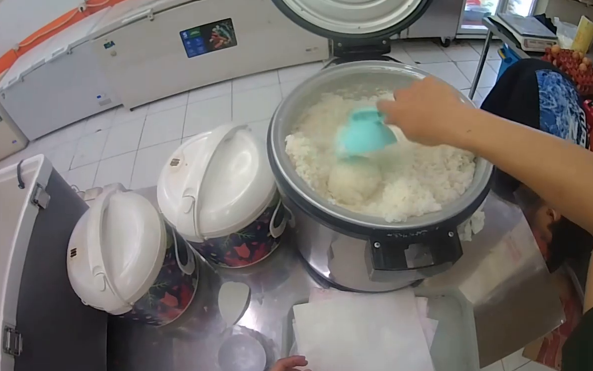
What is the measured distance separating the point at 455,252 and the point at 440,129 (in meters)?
0.156

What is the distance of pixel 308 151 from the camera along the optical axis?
0.458m

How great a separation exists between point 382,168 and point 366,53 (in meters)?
0.257

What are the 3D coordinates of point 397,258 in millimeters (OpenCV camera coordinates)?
(122, 89, 352)

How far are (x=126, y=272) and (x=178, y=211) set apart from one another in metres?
0.149

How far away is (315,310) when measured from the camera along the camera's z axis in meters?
0.590

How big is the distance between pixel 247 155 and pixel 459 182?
0.375 meters

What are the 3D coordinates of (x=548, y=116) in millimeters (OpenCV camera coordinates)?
(679, -182, 604)

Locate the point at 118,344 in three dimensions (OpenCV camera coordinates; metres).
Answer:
(-0.453, 0.400, 0.599)

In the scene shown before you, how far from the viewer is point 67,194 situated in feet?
1.690

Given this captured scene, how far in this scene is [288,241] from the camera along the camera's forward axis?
698mm

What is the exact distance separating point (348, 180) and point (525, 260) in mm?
1466

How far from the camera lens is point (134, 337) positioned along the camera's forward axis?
60.4 centimetres

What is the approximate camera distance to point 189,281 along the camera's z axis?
60.3 cm

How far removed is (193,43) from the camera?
2086 millimetres

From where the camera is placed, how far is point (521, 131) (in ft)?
0.792

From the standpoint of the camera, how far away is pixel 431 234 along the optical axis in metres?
0.359
